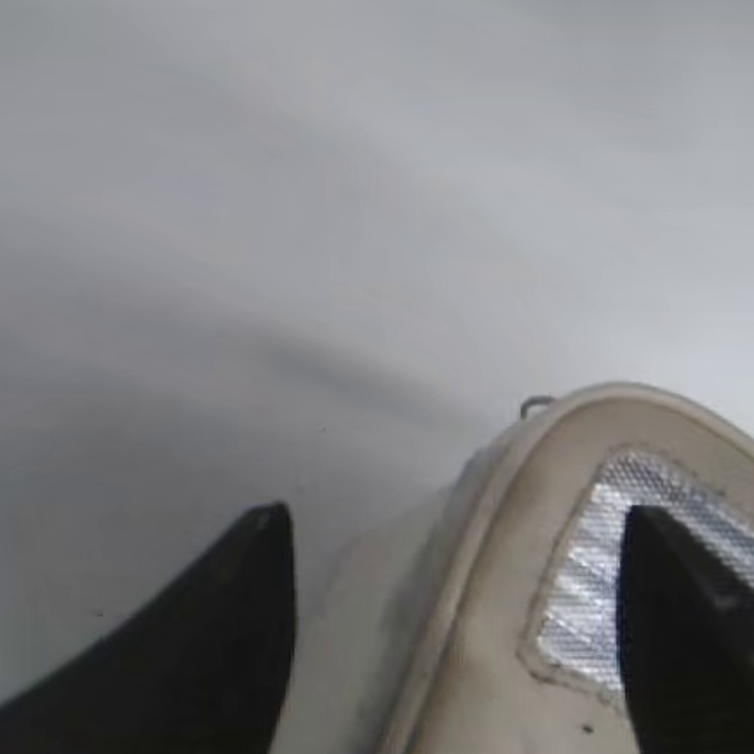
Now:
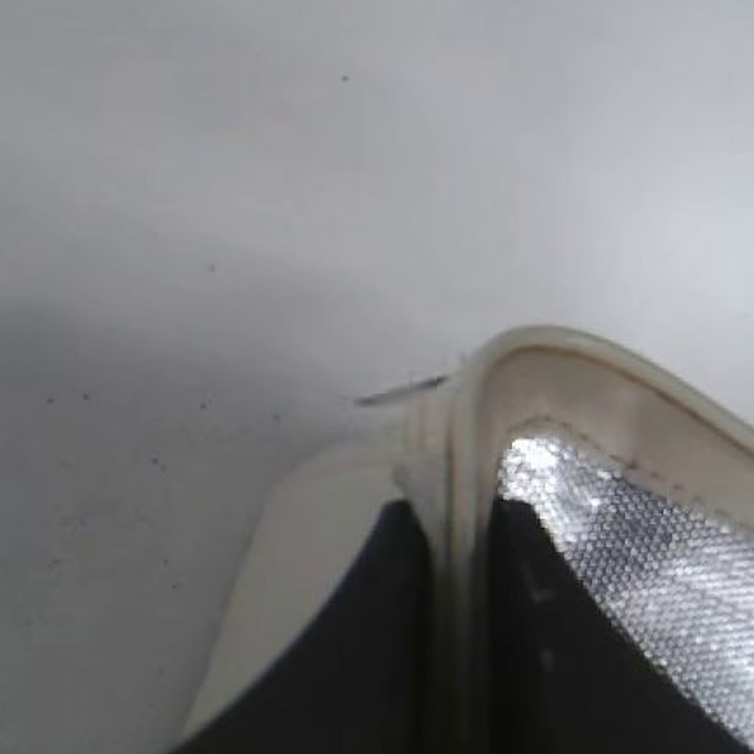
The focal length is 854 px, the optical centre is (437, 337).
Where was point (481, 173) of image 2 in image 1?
[511, 300]
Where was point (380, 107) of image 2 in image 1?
[430, 243]
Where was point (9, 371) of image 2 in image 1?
[118, 441]
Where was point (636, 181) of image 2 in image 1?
[639, 315]
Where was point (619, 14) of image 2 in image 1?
[625, 181]
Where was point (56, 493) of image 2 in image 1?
[148, 546]
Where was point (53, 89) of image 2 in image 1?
[171, 216]
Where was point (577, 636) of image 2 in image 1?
on the gripper
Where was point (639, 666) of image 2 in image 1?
on the gripper
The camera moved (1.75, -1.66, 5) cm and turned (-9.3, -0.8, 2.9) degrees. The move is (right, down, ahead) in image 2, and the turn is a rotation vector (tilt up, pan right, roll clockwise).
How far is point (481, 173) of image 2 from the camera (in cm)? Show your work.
Match in image 1: (511, 300)
Lens distortion: small
With the camera's turn undone = (511, 300) rotated by (9.3, 0.8, -2.9) degrees = (519, 155)
Parallax in x = 519 - 481 = 38 px
Pixels from centre = 519 - 437 = 82 px
Depth = (focal length * move right - pixels from centre * move ahead) / parallax = (854 * 1.75 - 82 * 5) / 38 = (1494.5 - 410) / 38 = 1084.5 / 38 = 28.5 cm
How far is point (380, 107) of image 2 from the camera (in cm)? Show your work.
Match in image 1: (430, 243)
Lens distortion: small
With the camera's turn undone = (430, 243) rotated by (9.3, 0.8, -2.9) degrees = (433, 99)
Parallax in x = 433 - 380 = 53 px
Pixels from centre = 433 - 437 = -4 px
Depth = (focal length * move right - pixels from centre * move ahead) / parallax = (854 * 1.75 - (-4) * 5) / 53 = (1494.5 - (-20)) / 53 = 1514.5 / 53 = 28.6 cm
